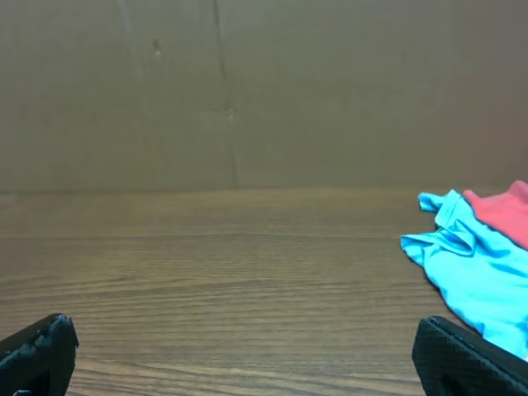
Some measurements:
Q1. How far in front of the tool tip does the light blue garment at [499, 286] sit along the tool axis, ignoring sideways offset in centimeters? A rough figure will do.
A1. 22 centimeters.

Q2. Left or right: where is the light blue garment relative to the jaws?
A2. Right.

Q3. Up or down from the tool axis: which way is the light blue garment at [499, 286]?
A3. Down.

